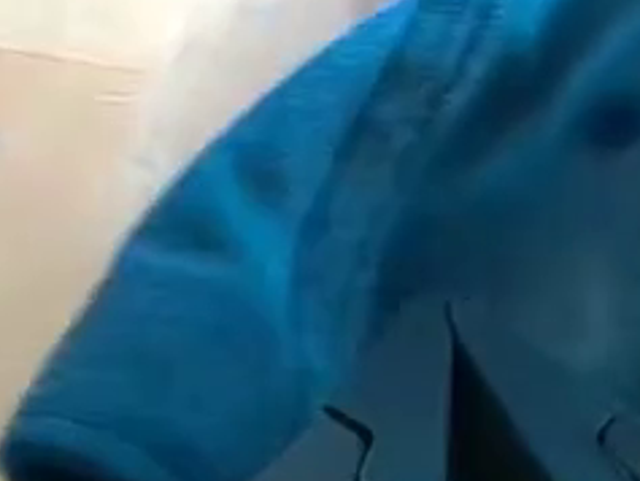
farthest of the spot at pixel x=573, y=274 and the spot at pixel x=276, y=68 = spot at pixel x=276, y=68
the spot at pixel x=573, y=274–the spot at pixel x=68, y=158 distance (cm) = 9.8
the spot at pixel x=395, y=349 camera range (cm) = 8.9
the spot at pixel x=68, y=158 z distance from camera (cm) = 17.3
the spot at pixel x=141, y=117 camera distance (cm) = 17.2
distance to the spot at pixel x=476, y=95 minus distance to the spot at pixel x=471, y=393 (cm) = 5.8
